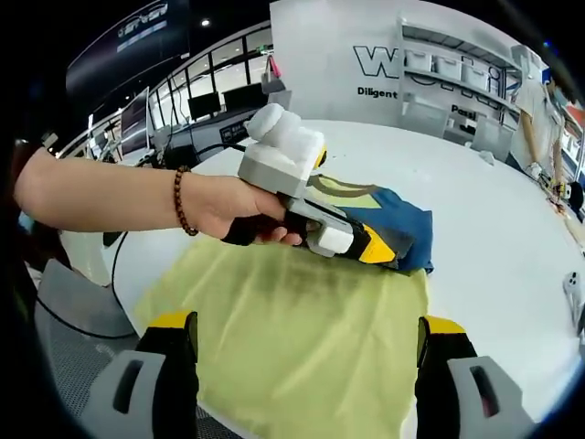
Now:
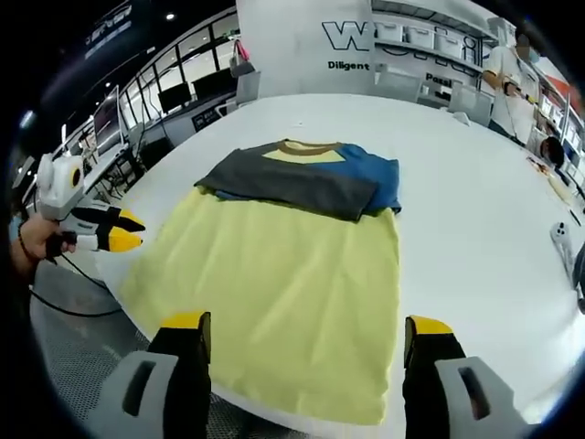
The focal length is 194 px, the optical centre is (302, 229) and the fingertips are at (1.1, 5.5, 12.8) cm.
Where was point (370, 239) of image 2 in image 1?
[402, 300]
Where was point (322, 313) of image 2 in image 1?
[349, 373]
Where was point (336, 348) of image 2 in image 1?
[360, 408]
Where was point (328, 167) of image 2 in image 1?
[364, 214]
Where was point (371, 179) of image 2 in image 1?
[407, 233]
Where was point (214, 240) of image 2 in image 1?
[243, 280]
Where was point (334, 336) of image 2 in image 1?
[358, 395]
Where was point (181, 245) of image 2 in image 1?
[206, 278]
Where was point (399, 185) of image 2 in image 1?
[433, 241]
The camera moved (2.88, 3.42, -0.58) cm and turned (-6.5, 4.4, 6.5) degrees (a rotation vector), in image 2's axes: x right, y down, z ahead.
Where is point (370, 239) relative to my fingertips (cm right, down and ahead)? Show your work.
Match in image 1: (402, 300)
Lens distortion: too large to triangulate
Depth ≈ 21.0 cm
Right of the camera ≈ 7.7 cm
Down from the camera ≈ 1.1 cm
From the fingertips = (right, down, depth) - fingertips = (7.7, 1.1, 21.0) - (1.1, 5.5, 12.8) = (6.6, -4.4, 8.2) cm
Is that point where the fingertips would close? no
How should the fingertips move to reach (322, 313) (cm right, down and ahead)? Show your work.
Match in image 1: (349, 373)
Lens distortion: too large to triangulate
Depth ≈ 16.3 cm
Right of the camera ≈ 1.7 cm
Down from the camera ≈ 7.6 cm
From the fingertips = (right, down, depth) - fingertips = (1.7, 7.6, 16.3) - (1.1, 5.5, 12.8) = (0.6, 2.1, 3.5) cm
Is that point where the fingertips would close? no
